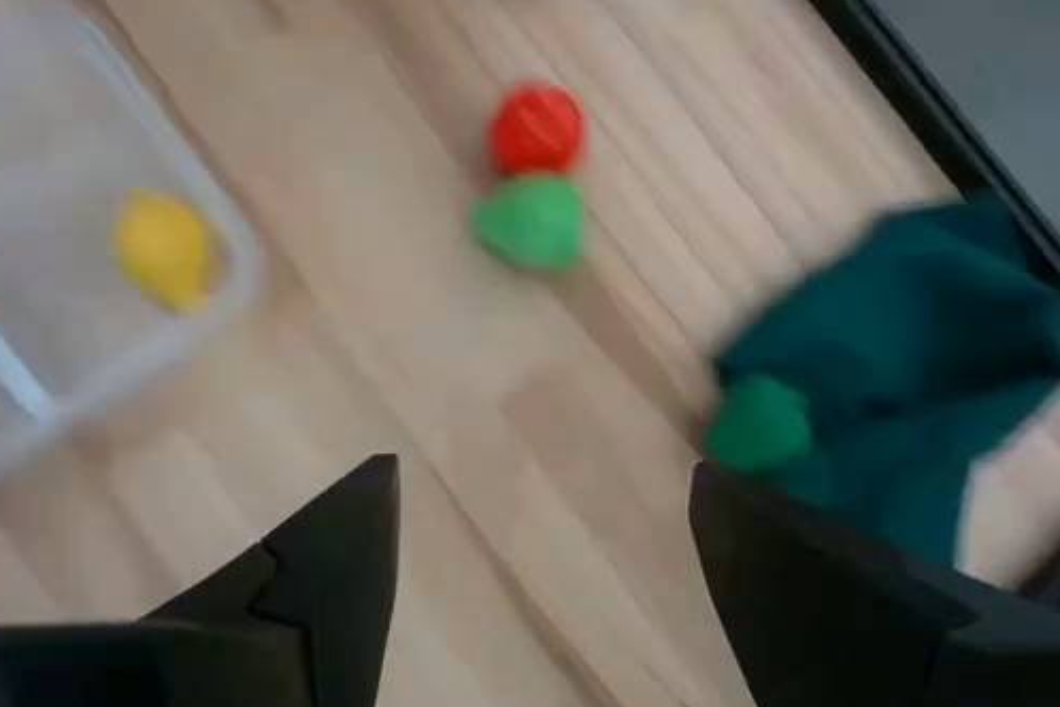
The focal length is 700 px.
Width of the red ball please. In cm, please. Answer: 5.0 centimetres
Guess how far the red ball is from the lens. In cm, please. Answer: 37.0 centimetres
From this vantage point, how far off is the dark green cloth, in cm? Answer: 39.7 centimetres
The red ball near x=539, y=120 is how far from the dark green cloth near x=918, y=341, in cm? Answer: 25.2 centimetres
